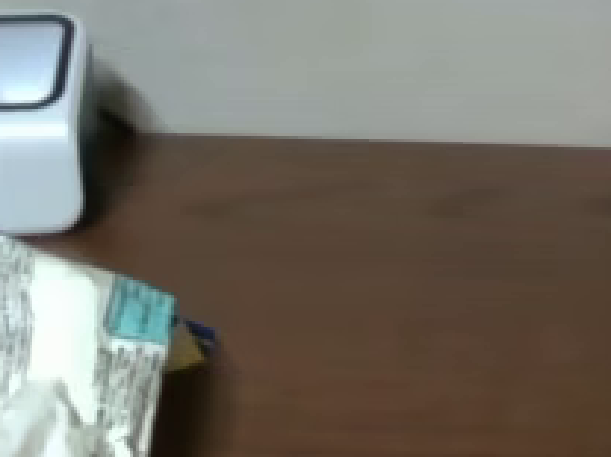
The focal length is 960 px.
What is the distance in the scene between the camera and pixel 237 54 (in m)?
0.604

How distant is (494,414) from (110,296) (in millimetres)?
155

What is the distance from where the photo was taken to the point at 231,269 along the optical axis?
18.86 inches

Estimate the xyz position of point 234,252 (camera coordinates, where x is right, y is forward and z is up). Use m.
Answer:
(-0.035, 0.494, -0.013)

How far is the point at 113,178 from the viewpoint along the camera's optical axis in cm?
58.0

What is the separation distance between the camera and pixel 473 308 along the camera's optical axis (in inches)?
17.36

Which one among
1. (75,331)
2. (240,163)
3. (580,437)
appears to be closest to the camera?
(75,331)

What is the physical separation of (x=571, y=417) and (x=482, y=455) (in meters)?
0.043

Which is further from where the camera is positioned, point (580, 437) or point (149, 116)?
point (149, 116)

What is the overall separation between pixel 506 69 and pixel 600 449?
295 mm

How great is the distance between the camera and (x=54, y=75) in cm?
52.1

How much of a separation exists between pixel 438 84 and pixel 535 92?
60 millimetres

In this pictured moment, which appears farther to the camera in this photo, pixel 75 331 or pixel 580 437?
pixel 580 437

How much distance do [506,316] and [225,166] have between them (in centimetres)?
22.3

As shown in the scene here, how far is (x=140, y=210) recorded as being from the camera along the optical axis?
1.767 feet

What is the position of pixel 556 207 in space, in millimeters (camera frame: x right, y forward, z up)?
(140, 527, 11)

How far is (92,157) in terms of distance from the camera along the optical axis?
543mm

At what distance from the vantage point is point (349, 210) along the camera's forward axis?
531 millimetres

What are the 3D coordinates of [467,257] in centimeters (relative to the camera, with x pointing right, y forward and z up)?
(8.3, 48.0, -1.5)

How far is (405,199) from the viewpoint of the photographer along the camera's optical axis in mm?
540

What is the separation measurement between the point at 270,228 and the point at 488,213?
119mm

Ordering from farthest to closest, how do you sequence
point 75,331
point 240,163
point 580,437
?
point 240,163
point 580,437
point 75,331
